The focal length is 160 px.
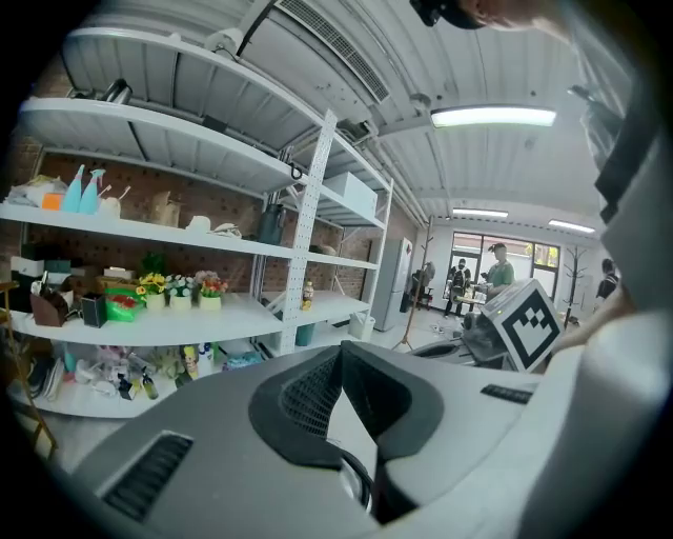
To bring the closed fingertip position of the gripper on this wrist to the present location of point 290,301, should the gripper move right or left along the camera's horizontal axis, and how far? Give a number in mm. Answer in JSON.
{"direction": "left", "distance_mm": 288}

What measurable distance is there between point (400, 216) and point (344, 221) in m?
2.407

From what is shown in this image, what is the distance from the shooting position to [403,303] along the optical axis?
3.833m

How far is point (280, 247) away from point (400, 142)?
2.421 meters

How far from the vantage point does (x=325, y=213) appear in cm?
151.4

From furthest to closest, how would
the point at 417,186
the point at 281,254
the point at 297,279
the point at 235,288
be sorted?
1. the point at 417,186
2. the point at 235,288
3. the point at 297,279
4. the point at 281,254

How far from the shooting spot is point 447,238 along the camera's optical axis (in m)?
4.487

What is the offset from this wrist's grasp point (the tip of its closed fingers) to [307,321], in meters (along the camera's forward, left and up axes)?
(0.921, 0.221, -0.299)

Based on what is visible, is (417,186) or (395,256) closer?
(395,256)

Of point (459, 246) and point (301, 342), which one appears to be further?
point (459, 246)

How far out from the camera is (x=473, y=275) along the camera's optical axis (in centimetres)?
404.7

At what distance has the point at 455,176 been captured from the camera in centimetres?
228.3

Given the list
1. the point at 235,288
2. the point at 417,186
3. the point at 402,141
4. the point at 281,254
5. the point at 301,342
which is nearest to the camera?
the point at 281,254

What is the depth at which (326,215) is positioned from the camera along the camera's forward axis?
1577mm

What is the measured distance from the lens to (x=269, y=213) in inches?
30.00

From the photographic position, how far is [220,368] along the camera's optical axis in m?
0.801

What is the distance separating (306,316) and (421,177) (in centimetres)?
324.7

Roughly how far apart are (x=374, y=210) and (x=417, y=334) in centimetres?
227.4

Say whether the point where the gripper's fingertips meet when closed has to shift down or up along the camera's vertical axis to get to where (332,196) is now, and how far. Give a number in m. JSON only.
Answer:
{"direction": "up", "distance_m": 0.529}

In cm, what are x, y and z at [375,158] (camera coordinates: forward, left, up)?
(193.9, -51.1, 155.0)

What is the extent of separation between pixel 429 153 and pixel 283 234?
8.132 feet

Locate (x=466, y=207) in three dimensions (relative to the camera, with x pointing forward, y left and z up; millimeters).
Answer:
(3139, -3089, 1494)

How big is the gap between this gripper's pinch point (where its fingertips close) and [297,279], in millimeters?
825

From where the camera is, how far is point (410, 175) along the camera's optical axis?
2.714 m

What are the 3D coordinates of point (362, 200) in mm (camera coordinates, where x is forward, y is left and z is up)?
(1295, -196, 588)

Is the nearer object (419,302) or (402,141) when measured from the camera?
(402,141)

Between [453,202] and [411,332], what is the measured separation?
3140 mm
